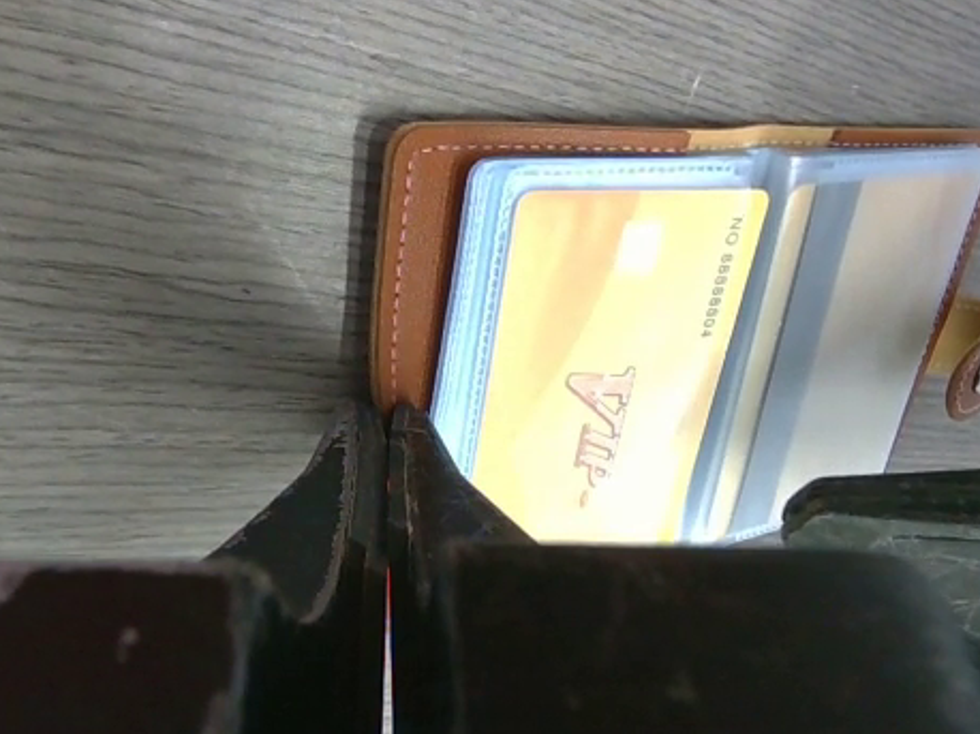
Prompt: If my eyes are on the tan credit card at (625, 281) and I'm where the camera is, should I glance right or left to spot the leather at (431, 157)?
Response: left

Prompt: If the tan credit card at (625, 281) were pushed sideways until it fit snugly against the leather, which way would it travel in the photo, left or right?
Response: left

